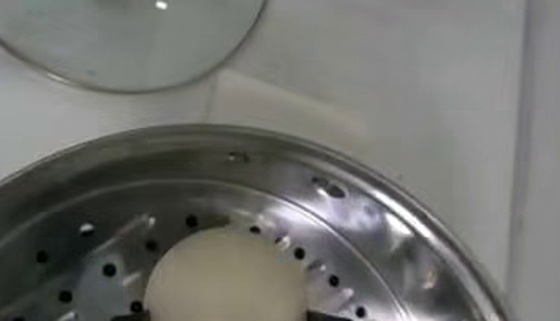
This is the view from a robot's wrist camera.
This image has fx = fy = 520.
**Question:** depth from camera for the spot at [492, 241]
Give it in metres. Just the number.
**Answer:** 0.512

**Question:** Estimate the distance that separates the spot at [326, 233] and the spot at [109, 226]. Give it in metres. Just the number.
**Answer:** 0.112

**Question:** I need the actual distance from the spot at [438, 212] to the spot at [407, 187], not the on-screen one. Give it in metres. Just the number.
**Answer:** 0.038

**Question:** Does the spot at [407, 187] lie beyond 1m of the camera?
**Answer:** No.

